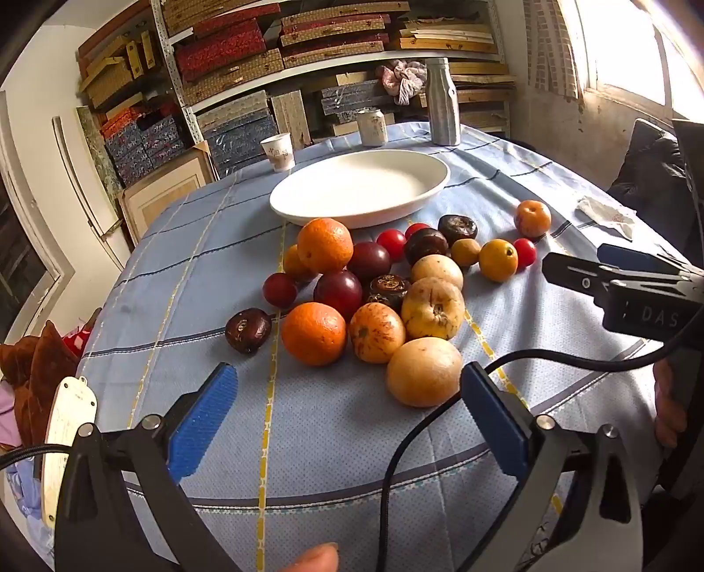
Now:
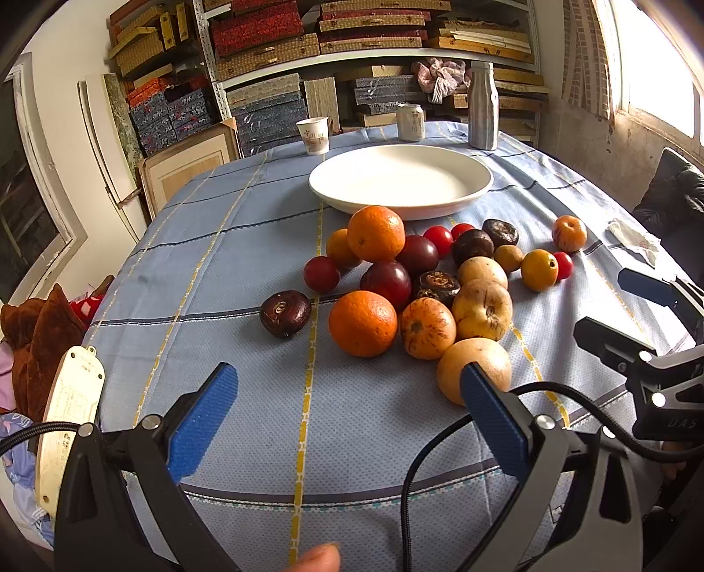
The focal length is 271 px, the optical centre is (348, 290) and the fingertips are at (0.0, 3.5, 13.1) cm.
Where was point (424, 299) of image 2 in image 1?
[369, 304]
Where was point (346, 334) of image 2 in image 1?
[296, 345]
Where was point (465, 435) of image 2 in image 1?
[417, 436]
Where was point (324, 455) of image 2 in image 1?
[283, 460]
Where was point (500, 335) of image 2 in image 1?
[452, 332]
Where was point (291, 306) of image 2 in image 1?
[251, 323]
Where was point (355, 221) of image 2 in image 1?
[302, 236]
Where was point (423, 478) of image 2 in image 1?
[374, 480]
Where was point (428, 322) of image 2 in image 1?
[373, 326]
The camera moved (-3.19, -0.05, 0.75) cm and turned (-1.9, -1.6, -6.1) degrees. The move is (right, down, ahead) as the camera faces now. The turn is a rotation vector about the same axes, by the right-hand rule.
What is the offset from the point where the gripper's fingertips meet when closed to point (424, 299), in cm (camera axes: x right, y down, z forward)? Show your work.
Same point in image 1: (369, 304)
Lens distortion: small
Without the rotation = (369, 304) rotated by (1.9, 1.6, 6.1) degrees = (375, 298)
Shift in x = 375 − 424 = -49 px
Pixels from centre = 375 − 348 = 27 px
Depth = (focal length × move right − pixels from centre × move ahead) ÷ shift = (271 × (-3.19) − 27 × 0.75) ÷ (-49) = (-864.49 − 20.25) ÷ (-49) = -884.74 ÷ (-49) = 18.1 cm
Right of the camera ≈ 5.2 cm
Down from the camera ≈ 0.6 cm
From the fingertips = (right, down, depth) − fingertips = (5.2, 0.6, 18.1) − (0.0, 3.5, 13.1) = (5.2, -2.9, 5.0) cm
If I closed now, would that point be between the fingertips? no
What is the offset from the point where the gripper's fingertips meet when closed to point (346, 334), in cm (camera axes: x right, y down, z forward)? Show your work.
Same point in image 1: (296, 345)
Lens distortion: small
Without the rotation = (296, 345) rotated by (1.9, 1.6, 6.1) degrees = (299, 330)
Shift in x = 299 − 346 = -47 px
Pixels from centre = 299 − 348 = -49 px
Depth = (focal length × move right − pixels from centre × move ahead) ÷ shift = (271 × (-3.19) − (-49) × 0.75) ÷ (-47) = (-864.49 − (-36.75)) ÷ (-47) = -827.74 ÷ (-47) = 17.6 cm
Right of the camera = (x − centre x) × depth ÷ focal length = (346 − 348) × 17.6 ÷ 271 = -0.1 cm
Down from the camera = (y − centre y) × depth ÷ focal length = (334 − 290) × 17.6 ÷ 271 = 2.9 cm
From the fingertips = (right, down, depth) − fingertips = (-0.1, 2.9, 17.6) − (0.0, 3.5, 13.1) = (-0.1, -0.6, 4.5) cm
If I closed now, would that point be between the fingertips? no
